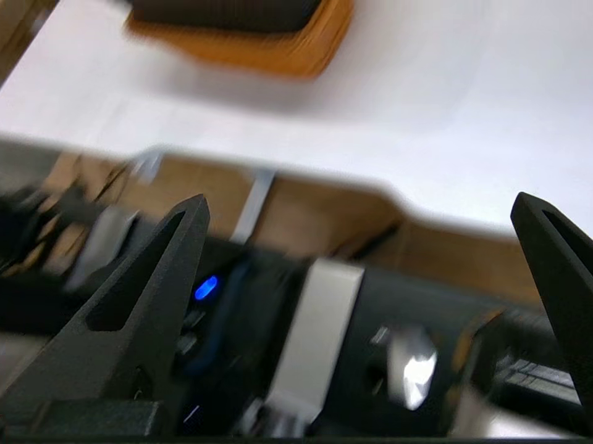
Tell me whether the spot at pixel [191, 87] is closer to the camera than the spot at pixel [496, 83]. True or false?
false
Measure how far the spot at pixel [516, 45] and the spot at pixel [566, 147] are from each other.
about 145 mm
does the spot at pixel [566, 147] sit closer to the lens than the spot at pixel [432, 116] does
True or false?
true
The spot at pixel [516, 45] — depth?
about 442 mm
Ranking the spot at pixel [524, 150] and the spot at pixel [494, 41] by distance from the camera, which comes out farther?
the spot at pixel [494, 41]
